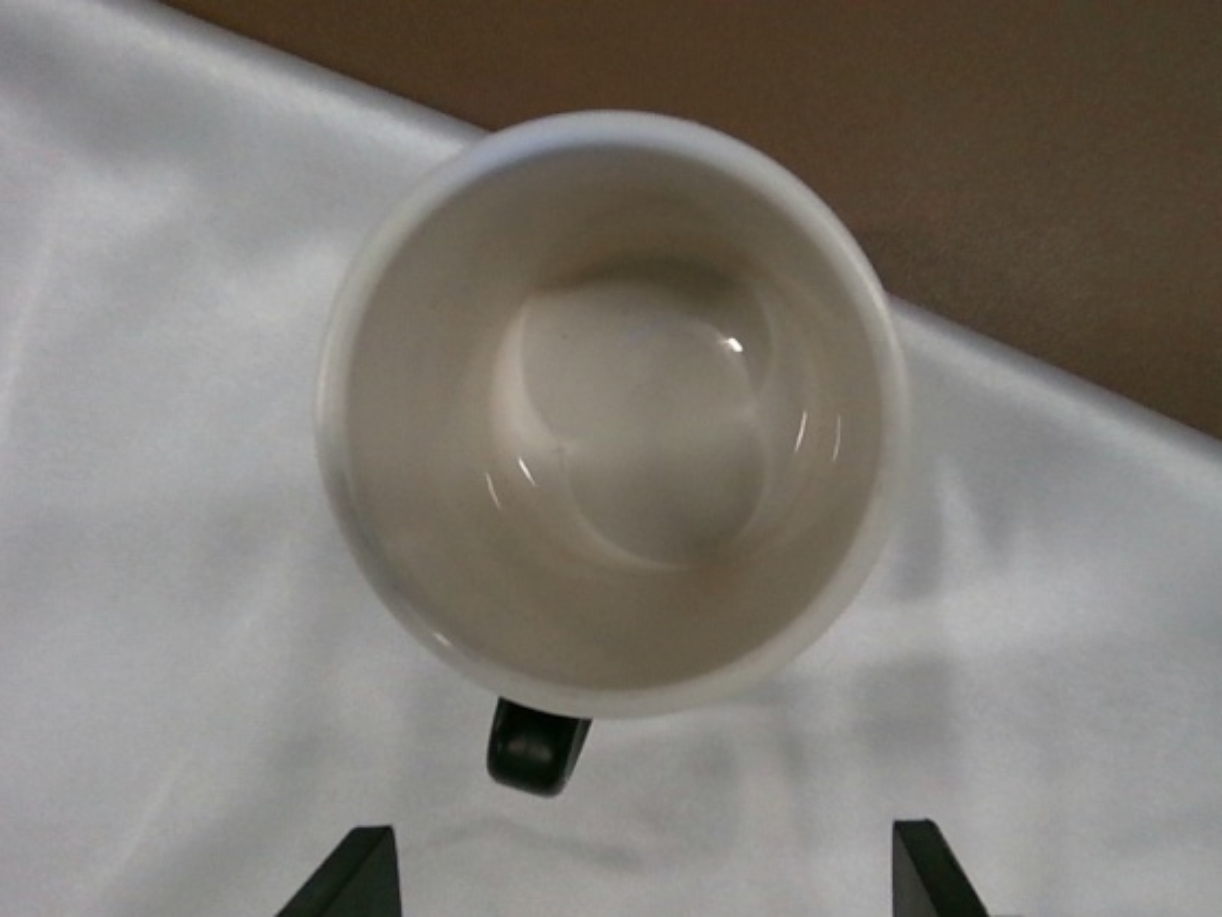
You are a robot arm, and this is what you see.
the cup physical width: 13 cm
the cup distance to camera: 22 cm
